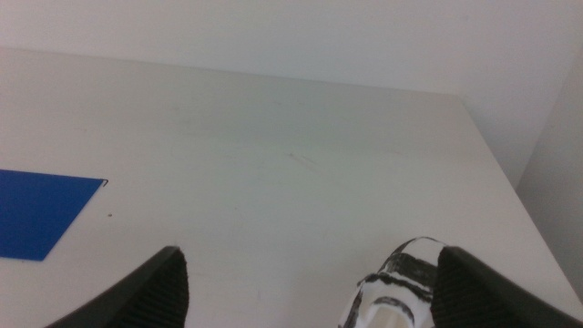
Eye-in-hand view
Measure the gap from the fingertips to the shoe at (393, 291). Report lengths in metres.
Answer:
0.102 metres from the fingertips.
